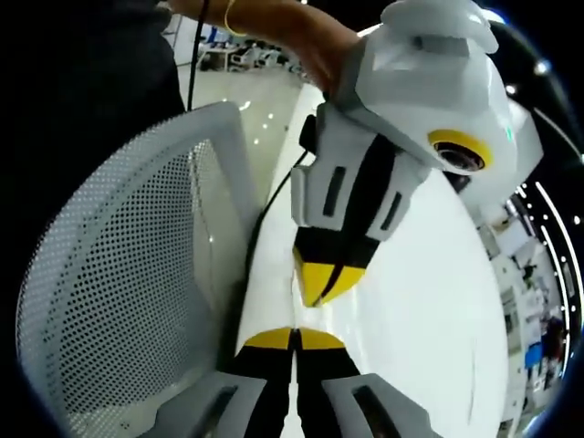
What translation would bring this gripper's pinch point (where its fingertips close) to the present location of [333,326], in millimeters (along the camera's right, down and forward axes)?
(40, 61, 91)

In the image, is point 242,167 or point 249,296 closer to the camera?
point 249,296

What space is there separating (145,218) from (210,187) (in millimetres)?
89

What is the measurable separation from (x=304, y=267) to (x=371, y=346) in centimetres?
19.5

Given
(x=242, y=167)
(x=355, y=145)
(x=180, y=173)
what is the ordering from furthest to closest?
(x=242, y=167) > (x=180, y=173) > (x=355, y=145)

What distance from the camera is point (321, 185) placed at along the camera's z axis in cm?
9.4

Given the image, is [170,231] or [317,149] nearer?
[317,149]

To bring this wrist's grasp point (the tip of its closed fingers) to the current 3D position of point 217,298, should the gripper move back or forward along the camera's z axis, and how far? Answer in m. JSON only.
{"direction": "forward", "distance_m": 0.072}

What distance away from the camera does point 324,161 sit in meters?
0.088

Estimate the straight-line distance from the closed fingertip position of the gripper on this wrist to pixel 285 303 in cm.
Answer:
9.5

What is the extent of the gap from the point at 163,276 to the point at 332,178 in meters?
0.155

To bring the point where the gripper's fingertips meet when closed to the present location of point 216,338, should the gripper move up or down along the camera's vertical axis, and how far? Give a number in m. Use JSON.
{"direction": "down", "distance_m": 0.059}

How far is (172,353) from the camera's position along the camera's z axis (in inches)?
5.19

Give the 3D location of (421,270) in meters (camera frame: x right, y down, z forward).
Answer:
(0.274, 0.079, 0.343)

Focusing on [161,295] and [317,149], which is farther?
[161,295]

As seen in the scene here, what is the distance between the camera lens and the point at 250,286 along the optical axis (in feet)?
0.703

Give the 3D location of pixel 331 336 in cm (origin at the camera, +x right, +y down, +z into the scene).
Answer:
(2.1, 5.5, 9.2)

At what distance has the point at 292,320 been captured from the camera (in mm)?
207

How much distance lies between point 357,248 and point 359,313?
0.166m

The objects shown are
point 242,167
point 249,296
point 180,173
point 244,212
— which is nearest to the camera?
point 180,173

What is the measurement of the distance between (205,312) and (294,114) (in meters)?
0.636

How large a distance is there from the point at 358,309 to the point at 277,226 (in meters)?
0.165

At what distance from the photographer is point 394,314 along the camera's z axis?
0.847 feet

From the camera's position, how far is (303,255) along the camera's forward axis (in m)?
0.114

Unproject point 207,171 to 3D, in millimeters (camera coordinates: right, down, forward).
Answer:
(-89, -65, 181)

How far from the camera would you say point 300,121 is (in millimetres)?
544

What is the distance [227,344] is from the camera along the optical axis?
0.593ft
